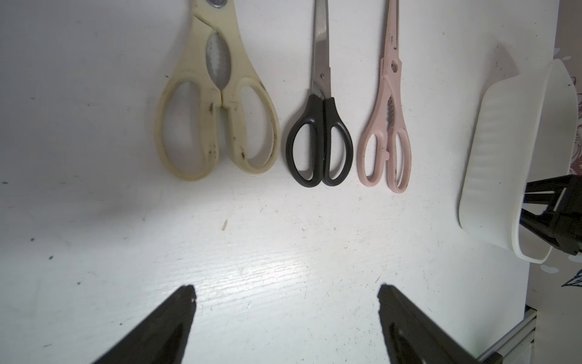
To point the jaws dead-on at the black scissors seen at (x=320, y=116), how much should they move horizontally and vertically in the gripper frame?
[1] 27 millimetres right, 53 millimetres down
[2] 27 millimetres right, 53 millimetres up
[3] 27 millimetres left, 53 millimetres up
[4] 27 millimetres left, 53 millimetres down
2
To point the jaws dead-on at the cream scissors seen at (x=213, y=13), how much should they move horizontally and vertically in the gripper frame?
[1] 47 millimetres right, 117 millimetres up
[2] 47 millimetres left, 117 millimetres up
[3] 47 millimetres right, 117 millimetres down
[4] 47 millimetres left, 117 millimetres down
2
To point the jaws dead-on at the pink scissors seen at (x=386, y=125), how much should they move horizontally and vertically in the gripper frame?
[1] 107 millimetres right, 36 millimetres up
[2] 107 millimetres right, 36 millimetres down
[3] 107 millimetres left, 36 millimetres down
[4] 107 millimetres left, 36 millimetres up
1
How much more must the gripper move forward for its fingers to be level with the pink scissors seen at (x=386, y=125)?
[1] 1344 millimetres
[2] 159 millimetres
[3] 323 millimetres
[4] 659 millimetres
2
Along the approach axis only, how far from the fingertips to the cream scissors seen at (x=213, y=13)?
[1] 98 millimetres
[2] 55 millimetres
1
